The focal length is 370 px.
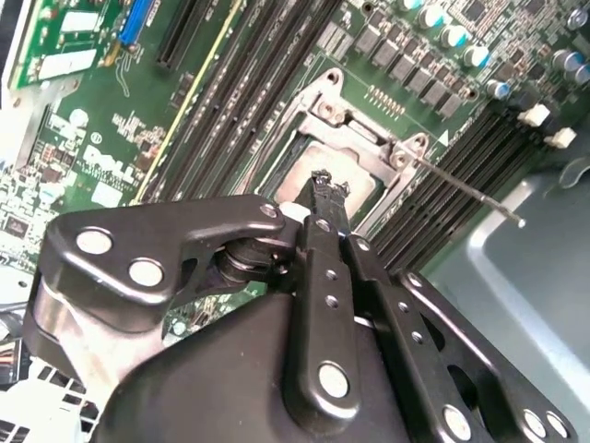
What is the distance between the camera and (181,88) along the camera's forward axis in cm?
17.0

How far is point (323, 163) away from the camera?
0.18 metres

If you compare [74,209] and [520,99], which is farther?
[74,209]

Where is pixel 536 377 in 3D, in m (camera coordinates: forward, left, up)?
(0.147, -0.099, -0.065)

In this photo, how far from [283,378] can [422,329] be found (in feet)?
0.13

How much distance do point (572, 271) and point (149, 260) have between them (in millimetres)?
173

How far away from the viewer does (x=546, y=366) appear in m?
0.15

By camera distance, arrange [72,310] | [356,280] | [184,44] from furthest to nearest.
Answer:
[184,44] → [356,280] → [72,310]

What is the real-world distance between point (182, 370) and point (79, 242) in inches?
1.25

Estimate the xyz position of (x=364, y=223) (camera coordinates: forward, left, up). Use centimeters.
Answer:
(20.7, -4.0, -0.3)

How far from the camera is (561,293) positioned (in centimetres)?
15.7

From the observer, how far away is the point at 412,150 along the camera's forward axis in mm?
186

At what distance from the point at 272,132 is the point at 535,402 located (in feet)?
0.48

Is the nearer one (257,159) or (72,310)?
(72,310)

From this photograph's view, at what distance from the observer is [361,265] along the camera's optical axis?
0.12m

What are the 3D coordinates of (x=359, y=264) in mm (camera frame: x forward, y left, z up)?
(116, -21, -14)

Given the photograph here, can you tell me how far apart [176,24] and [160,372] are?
0.466 feet

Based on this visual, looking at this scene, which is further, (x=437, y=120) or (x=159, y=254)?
(x=437, y=120)

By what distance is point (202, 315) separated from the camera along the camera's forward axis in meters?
0.22

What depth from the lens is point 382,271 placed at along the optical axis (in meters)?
0.12

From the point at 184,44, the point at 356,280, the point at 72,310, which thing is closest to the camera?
the point at 72,310

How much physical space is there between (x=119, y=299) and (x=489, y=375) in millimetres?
90

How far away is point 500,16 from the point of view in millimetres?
162
